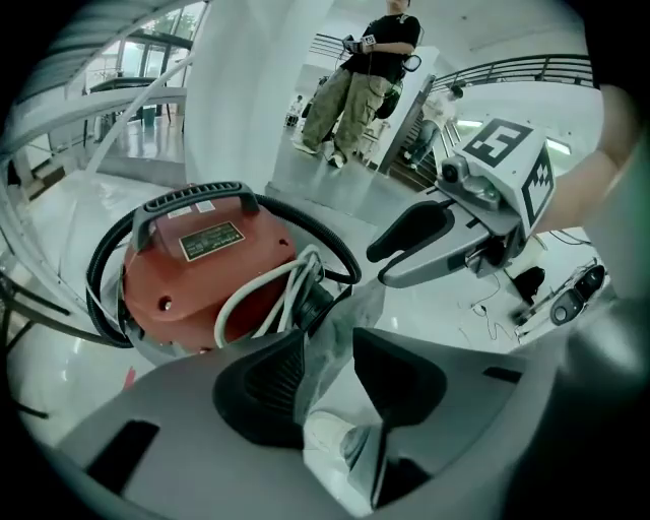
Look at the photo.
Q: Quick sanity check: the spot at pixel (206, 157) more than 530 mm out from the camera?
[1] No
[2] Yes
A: 1
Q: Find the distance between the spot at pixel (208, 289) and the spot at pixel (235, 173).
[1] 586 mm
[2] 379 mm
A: 2
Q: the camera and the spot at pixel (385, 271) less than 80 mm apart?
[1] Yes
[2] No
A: 2
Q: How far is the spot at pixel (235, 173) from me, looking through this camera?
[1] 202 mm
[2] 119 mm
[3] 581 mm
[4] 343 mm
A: 4
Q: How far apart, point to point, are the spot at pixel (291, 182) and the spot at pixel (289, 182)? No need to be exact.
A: 12 mm
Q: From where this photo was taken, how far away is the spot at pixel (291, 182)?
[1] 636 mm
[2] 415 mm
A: 1
